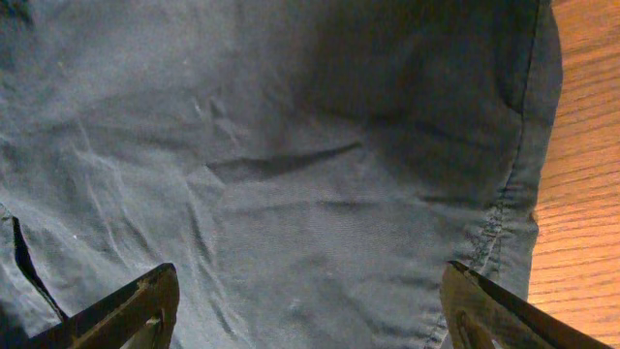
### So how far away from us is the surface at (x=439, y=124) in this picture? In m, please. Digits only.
0.13

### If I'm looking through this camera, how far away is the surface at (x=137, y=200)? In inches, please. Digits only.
7

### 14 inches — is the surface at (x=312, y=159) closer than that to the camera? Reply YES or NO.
YES

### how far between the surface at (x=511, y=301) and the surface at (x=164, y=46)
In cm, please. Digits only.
17

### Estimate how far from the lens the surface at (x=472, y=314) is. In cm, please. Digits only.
7

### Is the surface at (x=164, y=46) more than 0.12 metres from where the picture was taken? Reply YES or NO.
YES

